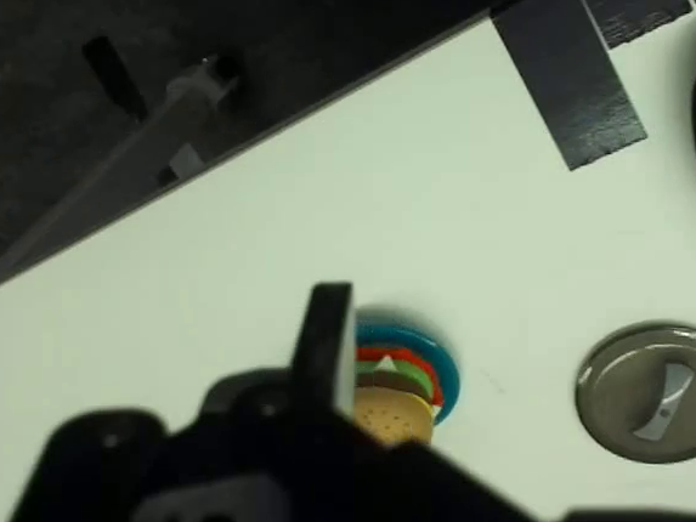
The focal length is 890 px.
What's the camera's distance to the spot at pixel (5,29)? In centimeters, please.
approximately 144.9 centimeters
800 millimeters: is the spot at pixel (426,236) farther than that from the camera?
no
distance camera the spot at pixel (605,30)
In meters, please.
approximately 0.485 meters
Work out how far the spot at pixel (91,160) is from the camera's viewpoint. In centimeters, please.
approximately 153.7 centimeters
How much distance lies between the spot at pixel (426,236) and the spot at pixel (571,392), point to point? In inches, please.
approximately 6.1 inches
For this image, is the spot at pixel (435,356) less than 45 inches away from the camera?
yes
